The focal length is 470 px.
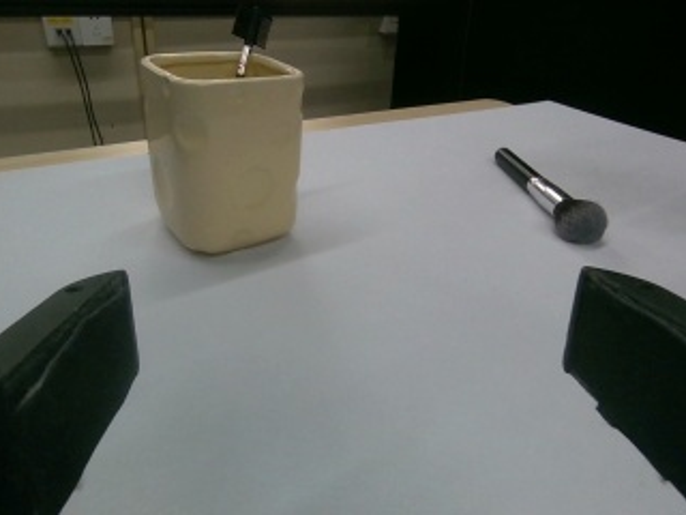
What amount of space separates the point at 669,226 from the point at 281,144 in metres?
0.330

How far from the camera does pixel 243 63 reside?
0.999ft

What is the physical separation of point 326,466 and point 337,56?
1.804 meters

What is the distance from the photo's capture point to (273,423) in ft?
0.642

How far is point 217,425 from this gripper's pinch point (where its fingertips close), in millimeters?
113

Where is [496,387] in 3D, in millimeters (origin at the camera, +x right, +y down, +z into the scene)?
(73, 62, 229)

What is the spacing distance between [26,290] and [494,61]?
4.888 ft

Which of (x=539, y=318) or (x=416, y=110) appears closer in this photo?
(x=539, y=318)

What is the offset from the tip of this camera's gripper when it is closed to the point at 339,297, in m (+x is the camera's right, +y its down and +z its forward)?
(-0.003, 0.016, 0.160)

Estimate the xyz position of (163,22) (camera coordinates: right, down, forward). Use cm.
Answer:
(-54.2, -71.0, 135.7)

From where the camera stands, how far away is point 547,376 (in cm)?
23.9

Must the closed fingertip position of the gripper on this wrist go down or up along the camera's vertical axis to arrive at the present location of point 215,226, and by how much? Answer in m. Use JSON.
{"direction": "up", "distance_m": 0.026}

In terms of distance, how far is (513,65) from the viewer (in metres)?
1.394

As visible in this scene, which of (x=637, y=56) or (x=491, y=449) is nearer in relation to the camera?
(x=491, y=449)

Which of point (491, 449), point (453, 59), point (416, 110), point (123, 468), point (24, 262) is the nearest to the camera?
point (123, 468)

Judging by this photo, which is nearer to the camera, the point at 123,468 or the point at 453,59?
the point at 123,468

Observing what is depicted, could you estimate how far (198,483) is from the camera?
0.170 meters

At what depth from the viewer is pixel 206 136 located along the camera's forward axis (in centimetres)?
24.5

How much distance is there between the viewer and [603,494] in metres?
0.188

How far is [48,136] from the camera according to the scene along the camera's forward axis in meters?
1.279

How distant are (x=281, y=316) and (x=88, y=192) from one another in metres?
0.212

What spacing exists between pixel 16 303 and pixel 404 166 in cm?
34.1

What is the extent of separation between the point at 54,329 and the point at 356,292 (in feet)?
0.723

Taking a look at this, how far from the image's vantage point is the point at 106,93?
1328 millimetres

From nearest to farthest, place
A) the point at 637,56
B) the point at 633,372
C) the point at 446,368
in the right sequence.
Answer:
the point at 633,372, the point at 446,368, the point at 637,56

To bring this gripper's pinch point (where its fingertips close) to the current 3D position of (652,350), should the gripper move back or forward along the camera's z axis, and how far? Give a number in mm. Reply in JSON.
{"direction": "back", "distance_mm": 44}

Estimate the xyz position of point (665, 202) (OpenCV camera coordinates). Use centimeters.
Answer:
(28.8, -4.9, 44.0)
